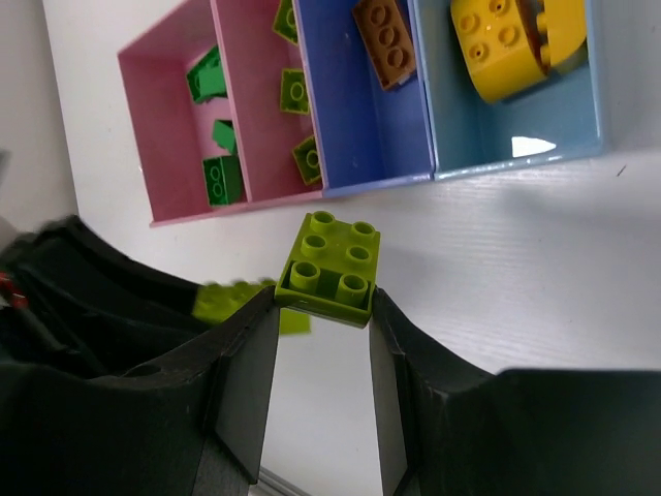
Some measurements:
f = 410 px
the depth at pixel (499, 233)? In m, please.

roughly 0.266 m

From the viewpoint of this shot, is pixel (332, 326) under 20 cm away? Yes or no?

no

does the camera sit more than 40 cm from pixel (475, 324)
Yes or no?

no

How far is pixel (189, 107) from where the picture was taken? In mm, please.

roughly 428 mm

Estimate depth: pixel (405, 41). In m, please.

roughly 0.268 m

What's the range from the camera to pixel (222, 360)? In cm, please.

roughly 8.2 cm

